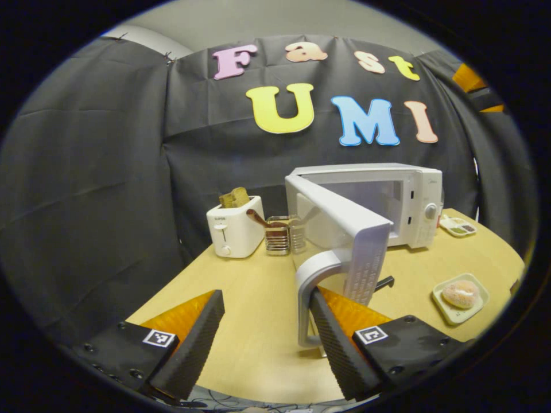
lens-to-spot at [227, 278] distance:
44.8cm
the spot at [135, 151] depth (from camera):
63.3cm
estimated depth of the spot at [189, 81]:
77.6cm
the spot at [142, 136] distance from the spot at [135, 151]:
9.9cm
